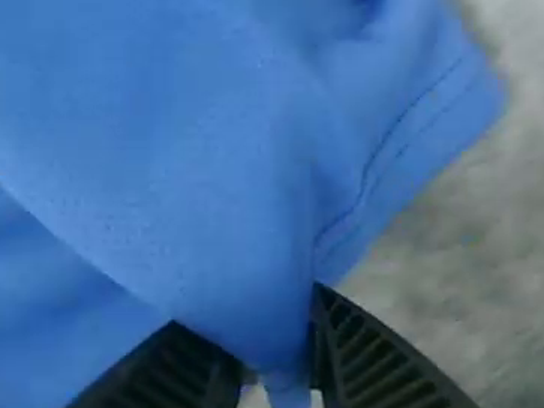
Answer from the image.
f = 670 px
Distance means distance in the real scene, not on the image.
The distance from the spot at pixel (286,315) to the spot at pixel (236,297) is 10 millimetres.
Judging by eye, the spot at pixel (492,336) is 199 millimetres from the camera.
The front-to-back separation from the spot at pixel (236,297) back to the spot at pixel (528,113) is 57 millimetres.
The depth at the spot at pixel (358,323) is 119 millimetres.
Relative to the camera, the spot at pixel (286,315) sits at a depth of 126 millimetres.
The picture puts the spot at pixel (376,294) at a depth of 191 millimetres.
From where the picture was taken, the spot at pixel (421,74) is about 155 millimetres away.
